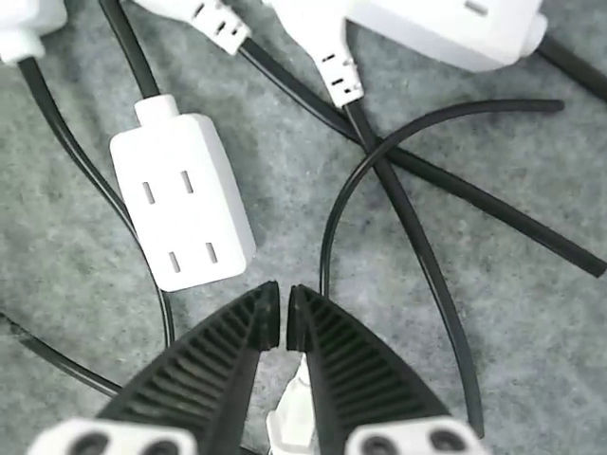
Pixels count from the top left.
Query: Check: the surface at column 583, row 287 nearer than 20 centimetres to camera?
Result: Yes.
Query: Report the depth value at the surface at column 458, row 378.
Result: 15.9 centimetres.
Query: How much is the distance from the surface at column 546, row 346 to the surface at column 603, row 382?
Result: 2.7 centimetres.
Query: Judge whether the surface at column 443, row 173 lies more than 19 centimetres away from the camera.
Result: No.
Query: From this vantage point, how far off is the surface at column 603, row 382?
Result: 15.6 centimetres.
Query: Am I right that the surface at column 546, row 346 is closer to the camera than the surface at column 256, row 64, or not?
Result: No.
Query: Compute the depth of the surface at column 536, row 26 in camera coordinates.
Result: 11.9 centimetres.
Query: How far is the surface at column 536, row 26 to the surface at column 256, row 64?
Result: 8.0 centimetres.
